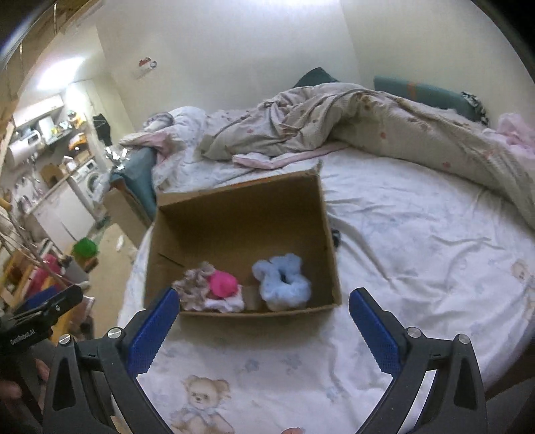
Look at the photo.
In terms of width, is the pink scrunchie at (x=222, y=284) smaller than 4.9 inches? Yes or no? -> yes
Is the light blue scrunchie at (x=283, y=282) on the right-hand or left-hand side of the beige floral scrunchie at (x=192, y=287) in this picture? -> right
Looking at the frame, which way is the light blue scrunchie at (x=283, y=282) from the brown cardboard box at (x=241, y=214), up or down? -> down
In image coordinates, must the beige floral scrunchie at (x=192, y=287) move up or down to reach the brown cardboard box at (x=241, y=214)? -> up
